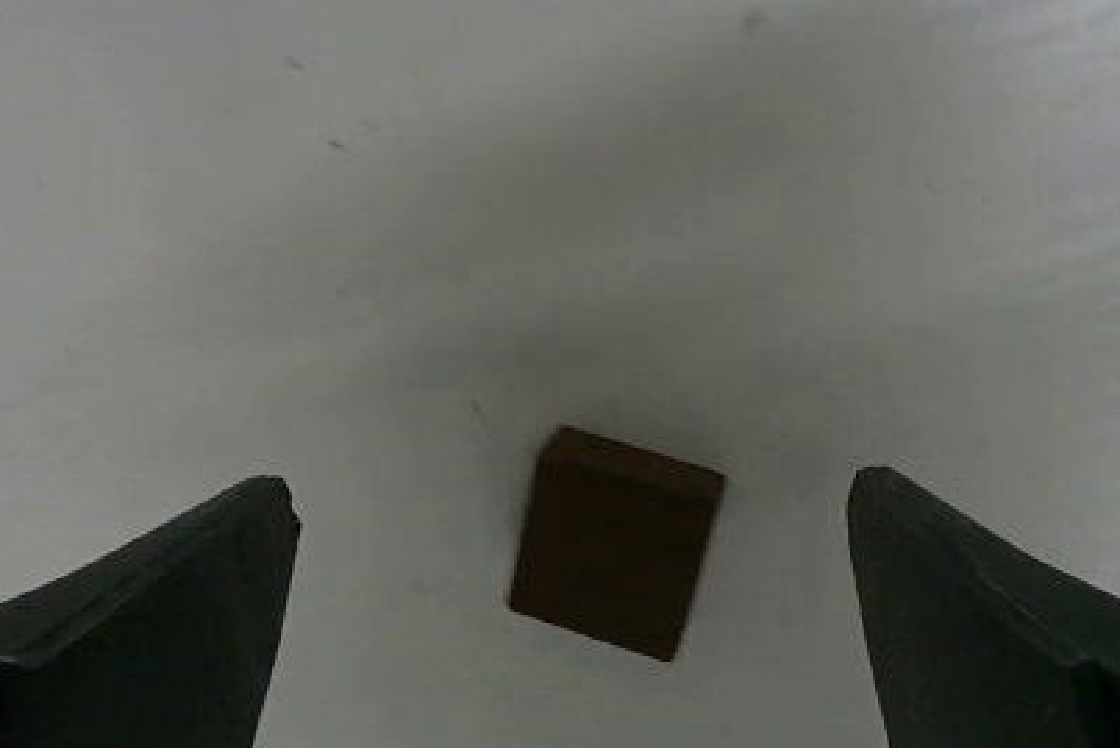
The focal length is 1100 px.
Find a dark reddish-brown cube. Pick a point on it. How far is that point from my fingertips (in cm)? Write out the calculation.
Where the fingertips would meet: at (570, 495), depth ~ 14.9 cm
Dark reddish-brown cube: at (618, 524), depth ~ 17.7 cm
Forward = object depth - fingertip depth = 17.7 - 14.9 = 2.8 cm
Right of the fingertips ~ 0.7 cm
Down from the fingertips ~ 0.8 cm
Straight-line distance = sqrt(forward**2 + right**2 + down**2) = sqrt(2.8**2 + 0.7**2 + 0.8**2) = 3.0 cm
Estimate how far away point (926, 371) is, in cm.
17.2
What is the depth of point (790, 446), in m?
0.180
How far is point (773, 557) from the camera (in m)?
0.186
